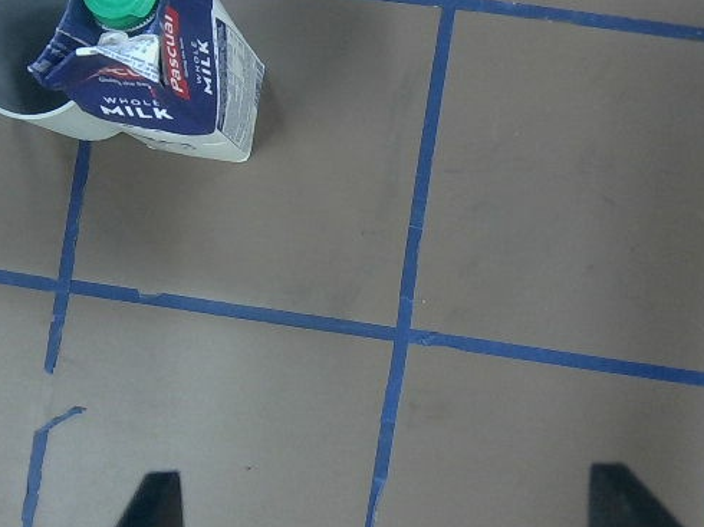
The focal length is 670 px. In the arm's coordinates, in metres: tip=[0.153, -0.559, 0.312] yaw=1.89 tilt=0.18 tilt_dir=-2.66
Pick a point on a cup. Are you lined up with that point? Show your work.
Cup: at (10, 25)
Where the gripper would land: (365, 354)
Offset right in the image ≈ -0.216 m
Offset up in the image ≈ 0.213 m
Image right, in the arm's axes = (cos(yaw), sin(yaw)) = (cos(1.89), sin(1.89)) = (-0.314, 0.949)
Image up, in the arm's axes = (-sin(yaw), cos(yaw)) = (-0.949, -0.314)
Move = offset right × image right + offset up × image up = -0.216 × (-0.314, 0.949) + 0.213 × (-0.949, -0.314) = (-0.134, -0.272) m
Target = tip + move = (0.153, -0.559) + (-0.134, -0.272) = (0.019, -0.831) m
Distance to move = √((-0.134)² + (-0.272)²) = 0.303 m
Lined up (within 0.02 m)? 0.303 ≥ 0.02, so no
